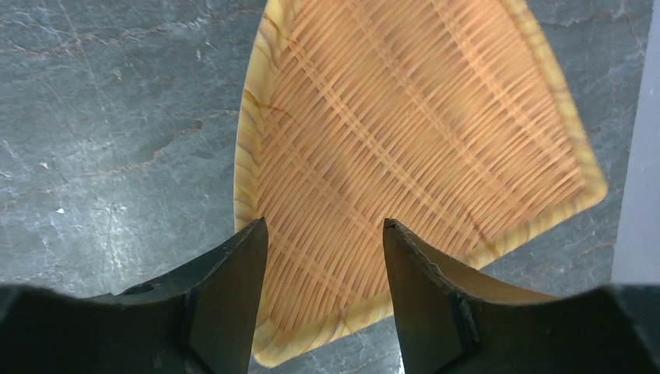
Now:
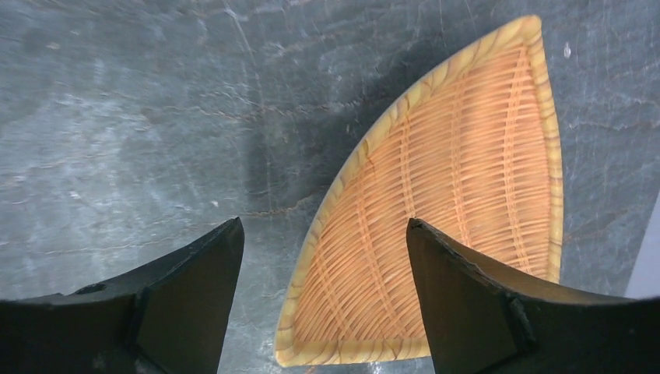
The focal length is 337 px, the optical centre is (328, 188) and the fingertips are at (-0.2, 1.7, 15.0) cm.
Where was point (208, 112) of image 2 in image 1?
[2, 48]
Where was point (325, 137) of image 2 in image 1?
[171, 68]
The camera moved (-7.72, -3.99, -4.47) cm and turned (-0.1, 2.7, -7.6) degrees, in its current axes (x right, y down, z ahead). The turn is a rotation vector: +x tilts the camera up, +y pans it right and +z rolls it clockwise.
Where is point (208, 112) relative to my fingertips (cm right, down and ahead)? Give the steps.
In image 1: (2, 48)
Lens distortion: small
Without the rotation = (2, 48) rotated by (0.1, -2.7, 7.6) degrees = (-8, -4)
Shift in x = -8 - 208 = -216 px
Pixels from centre = -8 - 328 = -336 px
Depth = (focal length * move right - pixels from centre * move ahead) / shift = (337 * (-7.72) - (-336) * (-4.47)) / (-216) = (-2601.64 - 1501.92) / (-216) = -4103.56 / (-216) = 19.0 cm
Right of the camera = (x - centre x) * depth / focal length = (208 - 328) * 19.0 / 337 = -6.8 cm
Down from the camera = (y - centre y) * depth / focal length = (112 - 188) * 19.0 / 337 = -4.3 cm
From the fingertips = (right, down, depth) - fingertips = (-6.8, -4.3, 19.0) - (-0.2, 1.7, 15.0) = (-6.6, -6.0, 4.0) cm
Is that point where the fingertips would close? no
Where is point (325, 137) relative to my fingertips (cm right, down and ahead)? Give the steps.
In image 1: (171, 68)
Lens distortion: small
Without the rotation = (171, 68) rotated by (0.1, -2.7, 7.6) degrees = (169, 43)
Shift in x = 169 - 325 = -156 px
Pixels from centre = 169 - 328 = -159 px
Depth = (focal length * move right - pixels from centre * move ahead) / shift = (337 * (-7.72) - (-159) * (-4.47)) / (-156) = (-2601.64 - 710.73) / (-156) = -3312.37 / (-156) = 21.2 cm
Right of the camera = (x - centre x) * depth / focal length = (325 - 328) * 21.2 / 337 = -0.2 cm
Down from the camera = (y - centre y) * depth / focal length = (137 - 188) * 21.2 / 337 = -3.2 cm
From the fingertips = (right, down, depth) - fingertips = (-0.2, -3.2, 21.2) - (-0.2, 1.7, 15.0) = (0.0, -4.9, 6.2) cm
Is that point where the fingertips would close? no
